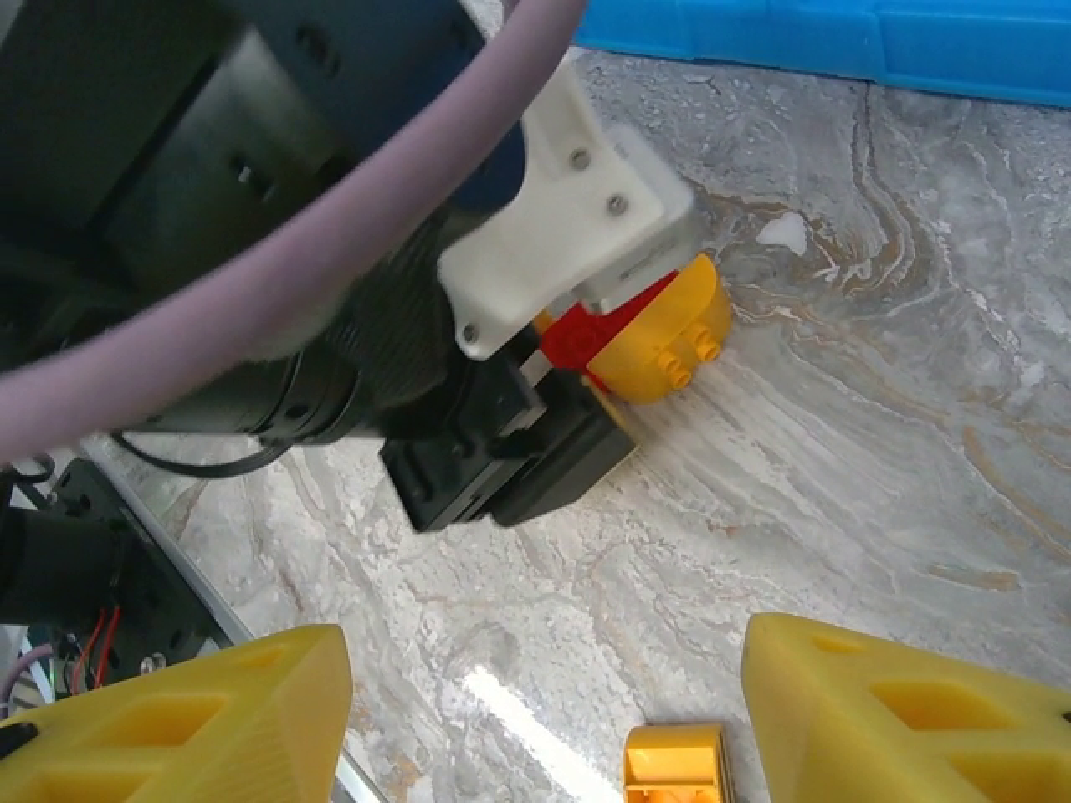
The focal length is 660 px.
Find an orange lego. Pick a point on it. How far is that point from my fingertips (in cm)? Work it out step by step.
Where the fingertips would meet: at (545, 649), depth ≈ 9.3 cm
Orange lego: at (678, 778), depth ≈ 20.9 cm
Ahead = object depth − fingertip depth = 20.9 − 9.3 = 11.6 cm
Right of the fingertips ≈ 4.4 cm
Down from the fingertips ≈ 8.6 cm
Total distance = √(ahead² + right² + down²) = √(11.6² + 4.4² + 8.6²) = 15.1 cm
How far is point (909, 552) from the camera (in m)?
0.216
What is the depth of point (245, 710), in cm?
6.6
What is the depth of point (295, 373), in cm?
15.5
